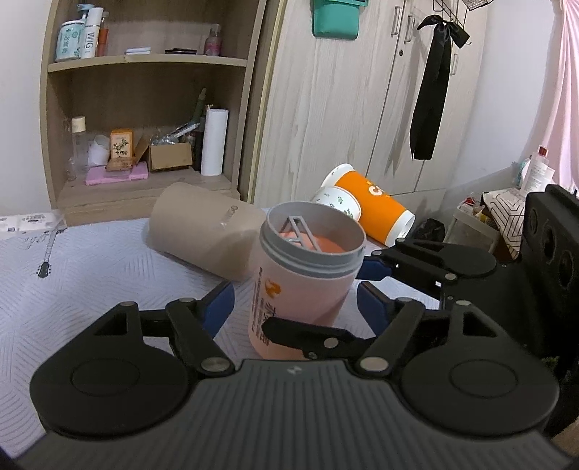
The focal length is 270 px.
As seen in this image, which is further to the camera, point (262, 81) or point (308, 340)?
point (262, 81)

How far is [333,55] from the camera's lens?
0.553 metres

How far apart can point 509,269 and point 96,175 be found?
0.776m

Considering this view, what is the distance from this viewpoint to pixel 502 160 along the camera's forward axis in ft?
3.233

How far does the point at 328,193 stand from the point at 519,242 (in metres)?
0.553

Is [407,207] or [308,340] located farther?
[407,207]

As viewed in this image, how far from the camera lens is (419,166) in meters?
0.998

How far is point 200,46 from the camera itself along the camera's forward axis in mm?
661

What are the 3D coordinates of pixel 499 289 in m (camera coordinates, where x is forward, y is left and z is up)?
(0.125, -0.126, -0.040)

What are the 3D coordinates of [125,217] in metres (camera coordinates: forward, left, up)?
(0.523, 0.375, 0.011)

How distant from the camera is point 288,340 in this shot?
0.459 ft

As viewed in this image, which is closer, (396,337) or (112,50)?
(396,337)

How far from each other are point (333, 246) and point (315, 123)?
0.537m

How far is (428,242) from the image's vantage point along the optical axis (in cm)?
19.3

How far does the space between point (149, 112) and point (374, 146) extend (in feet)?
2.290

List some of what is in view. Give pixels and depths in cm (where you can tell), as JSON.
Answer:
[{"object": "wooden shelf", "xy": [144, 108], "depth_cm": 67.7}, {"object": "white patterned bedsheet", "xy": [90, 274], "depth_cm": 20.9}, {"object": "orange cup", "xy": [376, 209], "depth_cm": 36.0}, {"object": "beige cup", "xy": [202, 231], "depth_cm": 22.4}, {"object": "white flowered cup", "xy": [336, 201]}, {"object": "pink cup", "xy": [304, 289], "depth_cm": 13.6}]

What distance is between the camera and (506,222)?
0.529m

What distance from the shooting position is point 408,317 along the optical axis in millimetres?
81
